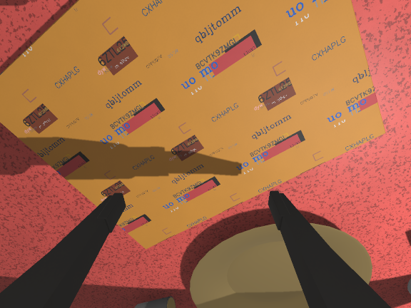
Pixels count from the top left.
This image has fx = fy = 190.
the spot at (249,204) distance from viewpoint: 192 millimetres
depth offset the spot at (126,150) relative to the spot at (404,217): -52 millimetres
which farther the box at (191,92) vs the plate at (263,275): the plate
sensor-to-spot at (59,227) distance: 211 millimetres
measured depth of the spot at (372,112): 127 millimetres
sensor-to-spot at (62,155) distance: 147 millimetres
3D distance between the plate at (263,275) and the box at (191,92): 236 millimetres
